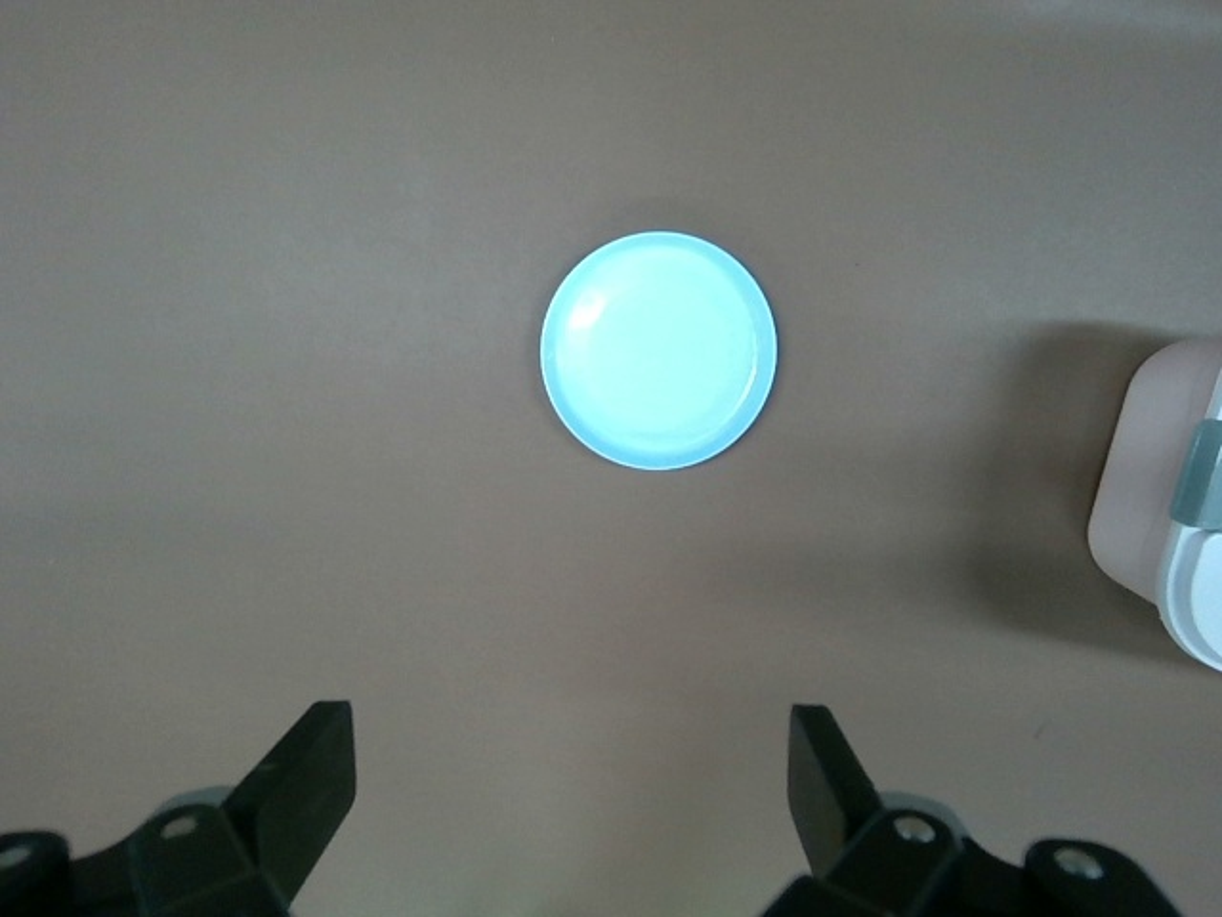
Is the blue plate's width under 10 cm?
Nope.
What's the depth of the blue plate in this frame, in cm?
Around 59.2 cm.
